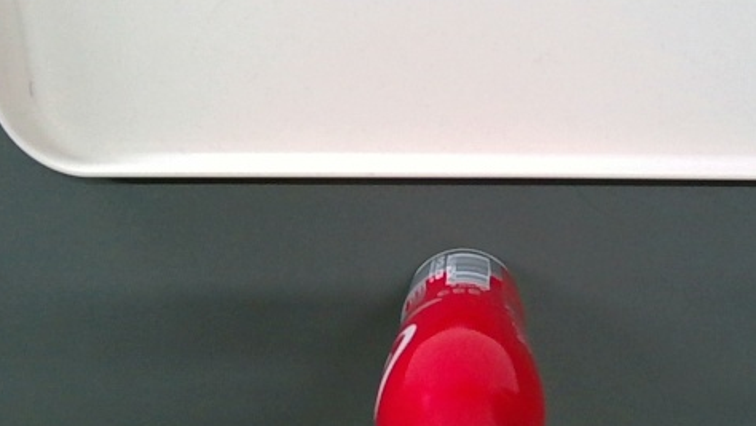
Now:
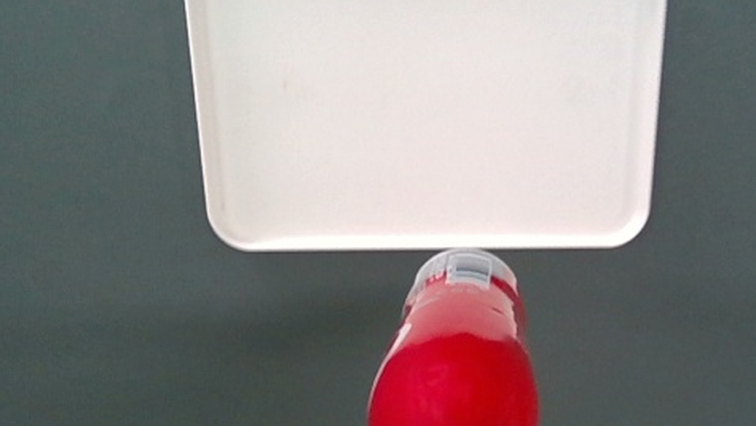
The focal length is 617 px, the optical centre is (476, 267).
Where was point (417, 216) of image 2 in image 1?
[424, 111]
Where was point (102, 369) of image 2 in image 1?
out of view
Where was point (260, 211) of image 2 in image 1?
[108, 98]
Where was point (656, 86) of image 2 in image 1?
out of view
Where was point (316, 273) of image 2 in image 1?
[225, 227]
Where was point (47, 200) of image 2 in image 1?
out of view
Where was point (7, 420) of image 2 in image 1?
out of view
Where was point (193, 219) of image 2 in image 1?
out of view
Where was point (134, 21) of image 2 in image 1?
out of view
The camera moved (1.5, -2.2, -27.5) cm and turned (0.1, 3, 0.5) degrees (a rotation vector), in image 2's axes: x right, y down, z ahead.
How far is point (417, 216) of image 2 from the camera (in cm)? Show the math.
Match in image 1: (424, 111)
Lens distortion: small
With the camera's turn undone = (424, 111) rotated by (-0.1, -3, -0.5) degrees = (390, 112)
Shift in y = 112 - 216 = -104 px
Pixels from centre = 112 - 267 = -155 px
Depth = (focal length · move down - pixels from centre · move ahead) / shift = (617 · (-2.2) - (-155) · (-27.5)) / (-104) = (-1357.4 - 4262.5) / (-104) = -5619.9 / (-104) = 54.0 cm
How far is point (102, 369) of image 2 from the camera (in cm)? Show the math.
Match in image 1: out of view, so can't triangulate
Depth by eye ≈ 54.8 cm
